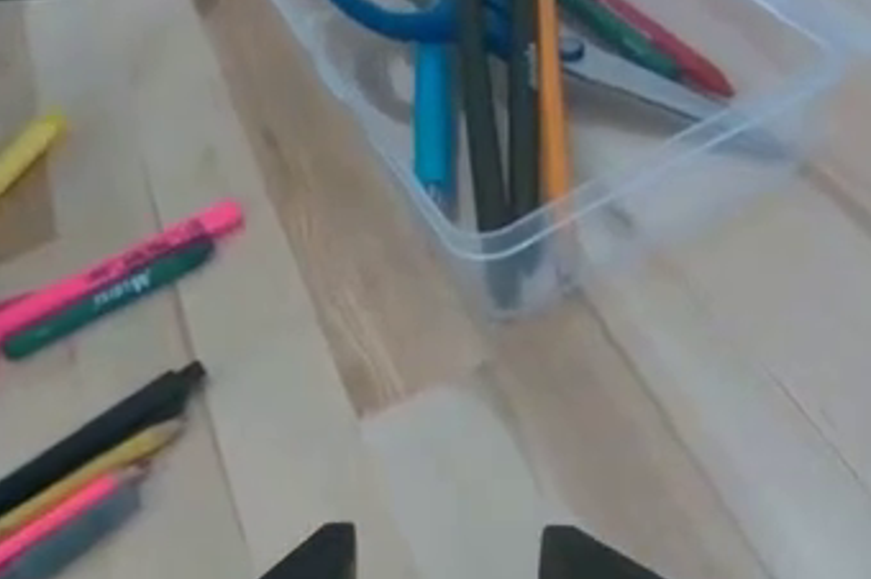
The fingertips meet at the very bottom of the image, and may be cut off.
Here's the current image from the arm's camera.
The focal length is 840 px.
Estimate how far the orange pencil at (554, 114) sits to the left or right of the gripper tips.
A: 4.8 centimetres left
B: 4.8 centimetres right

B

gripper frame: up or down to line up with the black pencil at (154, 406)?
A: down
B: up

A

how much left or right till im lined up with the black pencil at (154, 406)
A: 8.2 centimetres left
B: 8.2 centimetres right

A

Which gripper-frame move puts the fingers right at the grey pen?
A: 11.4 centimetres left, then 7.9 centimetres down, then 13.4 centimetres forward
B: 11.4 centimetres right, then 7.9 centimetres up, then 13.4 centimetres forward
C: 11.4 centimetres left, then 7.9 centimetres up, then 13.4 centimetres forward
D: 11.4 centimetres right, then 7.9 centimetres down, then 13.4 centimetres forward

A

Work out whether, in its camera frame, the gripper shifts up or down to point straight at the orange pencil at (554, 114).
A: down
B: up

B

